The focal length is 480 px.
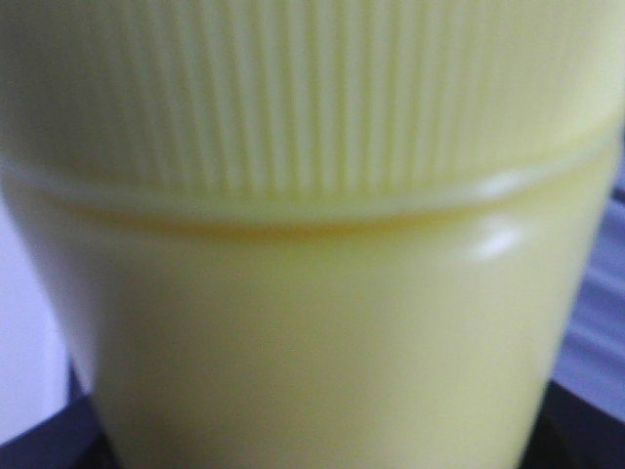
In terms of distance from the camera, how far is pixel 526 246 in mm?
43

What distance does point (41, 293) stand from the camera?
0.36 metres

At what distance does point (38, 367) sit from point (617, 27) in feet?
1.45

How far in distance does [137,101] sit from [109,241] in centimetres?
1.2

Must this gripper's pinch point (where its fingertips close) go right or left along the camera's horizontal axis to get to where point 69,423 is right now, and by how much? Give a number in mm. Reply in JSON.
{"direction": "left", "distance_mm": 25}

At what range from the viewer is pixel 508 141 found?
4.1cm

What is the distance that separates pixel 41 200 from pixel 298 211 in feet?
0.08

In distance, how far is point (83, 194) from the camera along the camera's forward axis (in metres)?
0.04

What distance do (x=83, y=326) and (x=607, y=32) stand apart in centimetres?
5.4

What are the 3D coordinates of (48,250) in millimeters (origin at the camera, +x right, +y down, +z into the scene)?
(-24, 2, 44)

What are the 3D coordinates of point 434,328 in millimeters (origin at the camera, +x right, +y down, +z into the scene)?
(10, 9, 39)

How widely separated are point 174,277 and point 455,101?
0.087 feet

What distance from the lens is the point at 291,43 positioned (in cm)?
3.5

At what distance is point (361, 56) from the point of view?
1.38 inches

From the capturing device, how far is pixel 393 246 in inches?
1.54

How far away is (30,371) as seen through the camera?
382 millimetres

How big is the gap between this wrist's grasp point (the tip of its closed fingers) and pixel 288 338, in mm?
83

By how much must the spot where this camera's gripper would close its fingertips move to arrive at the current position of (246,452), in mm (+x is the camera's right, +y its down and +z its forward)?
(-9, -10, -70)

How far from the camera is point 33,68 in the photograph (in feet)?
0.12

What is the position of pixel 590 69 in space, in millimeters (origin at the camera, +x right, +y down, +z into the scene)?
(25, -14, 43)
